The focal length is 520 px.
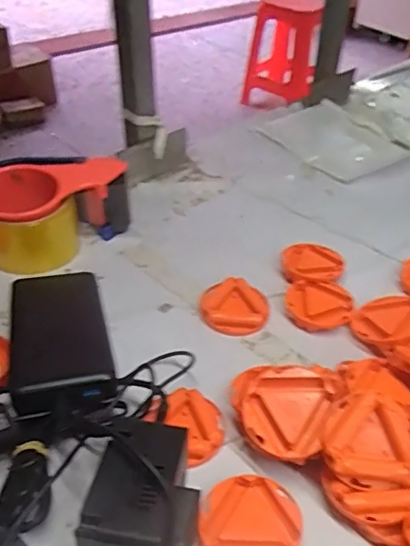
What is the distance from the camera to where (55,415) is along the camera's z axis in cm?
35.9

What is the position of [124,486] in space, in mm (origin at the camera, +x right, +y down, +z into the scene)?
(-42, 114, 269)

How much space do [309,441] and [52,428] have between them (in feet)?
0.581

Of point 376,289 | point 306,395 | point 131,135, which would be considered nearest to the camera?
point 306,395

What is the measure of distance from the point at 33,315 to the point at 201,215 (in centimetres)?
24.9

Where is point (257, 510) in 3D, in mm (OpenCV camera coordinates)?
(34, 153, 319)

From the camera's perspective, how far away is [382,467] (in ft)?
1.038

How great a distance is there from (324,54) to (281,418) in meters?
0.691

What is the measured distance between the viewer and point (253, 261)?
53.9cm

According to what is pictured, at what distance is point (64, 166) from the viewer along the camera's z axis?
21.47 inches

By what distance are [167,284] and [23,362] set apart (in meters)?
0.176

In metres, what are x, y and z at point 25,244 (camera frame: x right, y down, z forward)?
(-0.168, -0.024, 0.518)

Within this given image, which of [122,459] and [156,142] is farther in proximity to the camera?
[156,142]

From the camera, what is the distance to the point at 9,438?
0.343 m

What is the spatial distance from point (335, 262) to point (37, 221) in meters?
0.287

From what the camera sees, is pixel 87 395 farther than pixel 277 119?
No

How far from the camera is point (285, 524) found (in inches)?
12.26

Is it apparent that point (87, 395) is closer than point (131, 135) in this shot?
Yes

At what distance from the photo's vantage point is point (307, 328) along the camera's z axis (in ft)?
1.542

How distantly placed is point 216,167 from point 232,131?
0.372 ft

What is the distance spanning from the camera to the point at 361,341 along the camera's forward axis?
0.449m

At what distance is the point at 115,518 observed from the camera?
256 mm

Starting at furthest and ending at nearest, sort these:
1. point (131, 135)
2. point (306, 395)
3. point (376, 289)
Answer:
point (131, 135) > point (376, 289) > point (306, 395)
